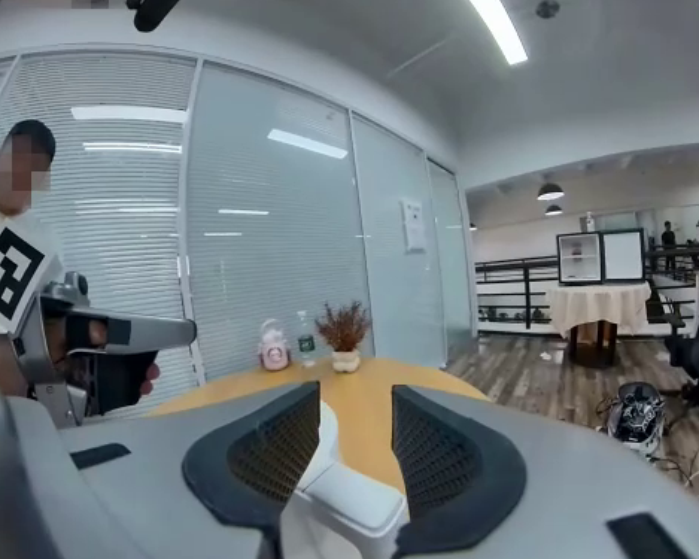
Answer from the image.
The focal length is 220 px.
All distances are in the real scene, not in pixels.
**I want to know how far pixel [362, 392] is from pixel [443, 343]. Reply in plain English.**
The 3D distance between pixel [362, 392] and pixel [443, 343] comes to 1.90m.

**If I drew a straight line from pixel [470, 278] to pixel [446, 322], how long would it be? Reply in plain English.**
The distance of pixel [470, 278] from pixel [446, 322] is about 0.90m.

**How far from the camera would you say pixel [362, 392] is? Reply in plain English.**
Pixel [362, 392] is at a depth of 0.64m.

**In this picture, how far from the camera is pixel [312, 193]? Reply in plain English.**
The picture puts pixel [312, 193] at a depth of 1.25m.

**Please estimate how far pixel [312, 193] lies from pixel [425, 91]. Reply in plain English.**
The Euclidean distance from pixel [312, 193] to pixel [425, 91] measures 2.54m.

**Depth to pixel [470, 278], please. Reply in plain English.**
Pixel [470, 278] sits 2.79m from the camera.

